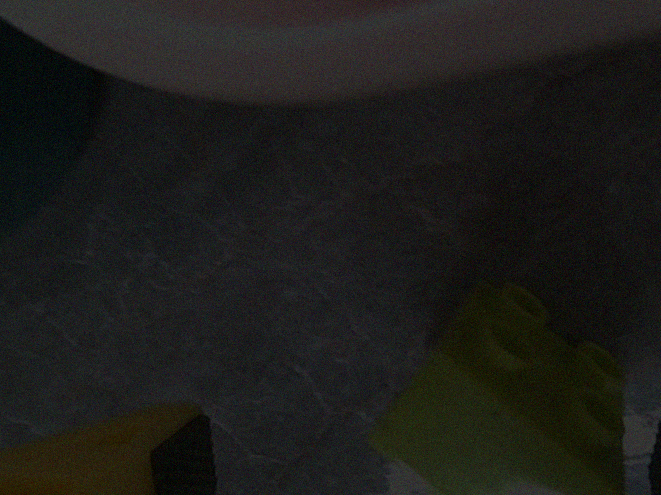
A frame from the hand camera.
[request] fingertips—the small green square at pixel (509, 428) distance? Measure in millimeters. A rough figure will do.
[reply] 11 millimetres.
